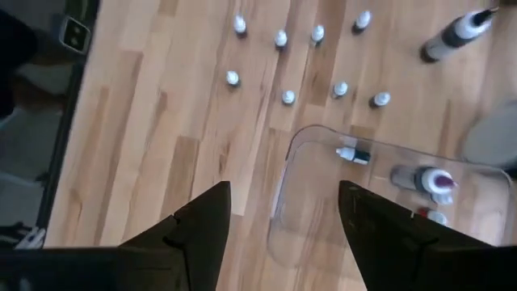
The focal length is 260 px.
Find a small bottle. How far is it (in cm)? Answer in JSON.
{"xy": [471, 25], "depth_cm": 30.9}
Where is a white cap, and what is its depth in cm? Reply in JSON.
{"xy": [280, 39], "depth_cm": 38.5}
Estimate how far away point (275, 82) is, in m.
0.421
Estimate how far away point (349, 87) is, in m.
0.412
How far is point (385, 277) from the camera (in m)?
0.074
